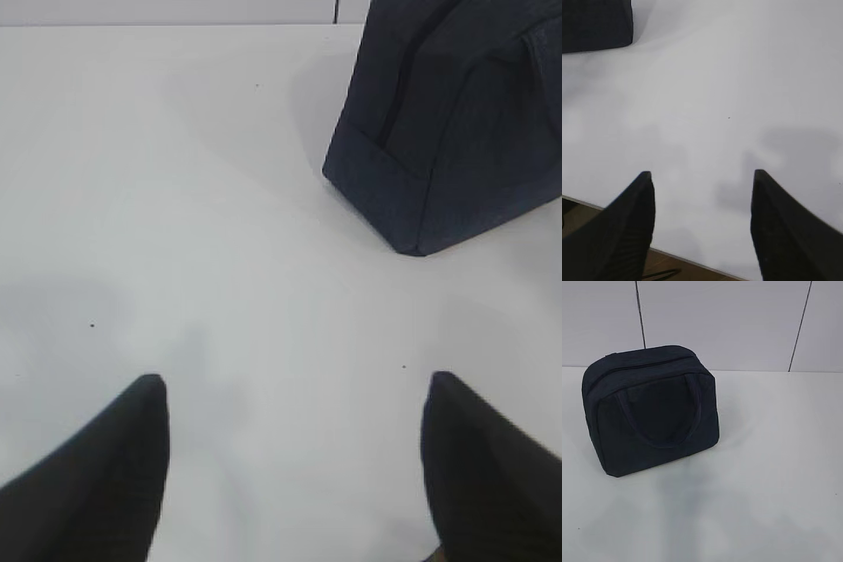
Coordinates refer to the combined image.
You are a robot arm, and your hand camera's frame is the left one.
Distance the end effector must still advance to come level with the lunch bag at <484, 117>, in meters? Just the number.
0.291
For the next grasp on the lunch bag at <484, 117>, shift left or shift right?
right
